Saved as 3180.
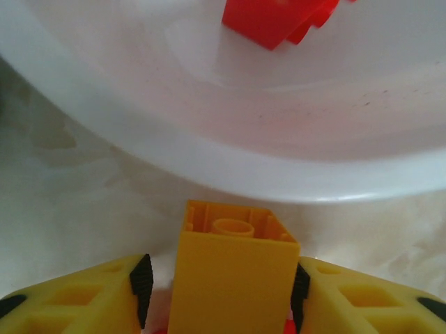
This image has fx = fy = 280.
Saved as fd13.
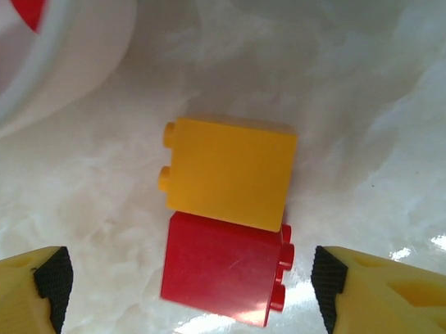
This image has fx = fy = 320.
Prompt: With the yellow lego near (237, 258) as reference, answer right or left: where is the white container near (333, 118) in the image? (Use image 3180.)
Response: right

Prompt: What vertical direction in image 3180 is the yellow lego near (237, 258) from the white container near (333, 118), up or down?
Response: down

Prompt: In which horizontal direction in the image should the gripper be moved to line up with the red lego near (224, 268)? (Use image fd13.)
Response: right

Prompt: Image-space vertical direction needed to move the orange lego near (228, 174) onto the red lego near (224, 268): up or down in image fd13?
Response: down

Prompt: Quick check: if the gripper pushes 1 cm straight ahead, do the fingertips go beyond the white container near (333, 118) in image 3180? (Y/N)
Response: N

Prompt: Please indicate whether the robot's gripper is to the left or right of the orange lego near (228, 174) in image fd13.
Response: left

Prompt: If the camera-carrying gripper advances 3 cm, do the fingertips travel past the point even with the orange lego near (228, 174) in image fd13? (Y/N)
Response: Y

